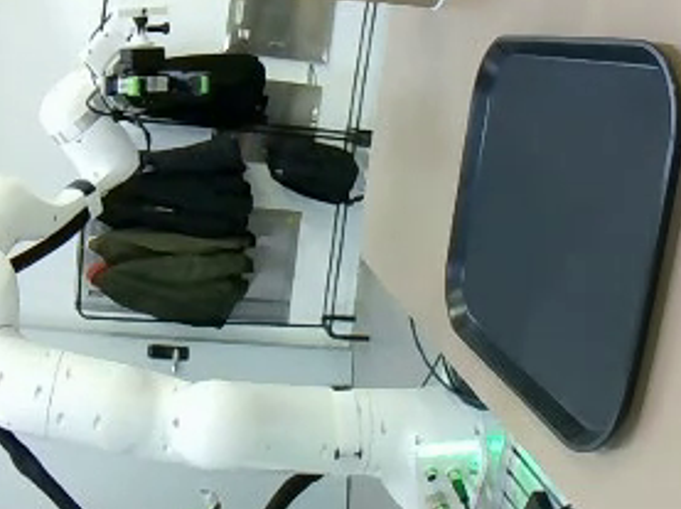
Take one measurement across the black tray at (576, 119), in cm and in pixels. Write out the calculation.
Physical span ≈ 26.5 cm
Edges: (532, 407), (590, 40)
Span in the image = √((590 − 532)² + (407 − 40)²) = 372 px
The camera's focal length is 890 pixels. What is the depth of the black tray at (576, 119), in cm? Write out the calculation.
Depth = focal length × physical span / span in the image = 890 × 26.5 / 372 = 63.4 cm
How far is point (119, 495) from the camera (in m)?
4.398
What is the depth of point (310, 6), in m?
4.208
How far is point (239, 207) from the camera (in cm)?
412.9
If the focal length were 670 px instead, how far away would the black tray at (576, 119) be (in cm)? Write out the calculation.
Depth = focal length × physical span / span in the image = 670 × 26.5 / 372 = 47.7 cm
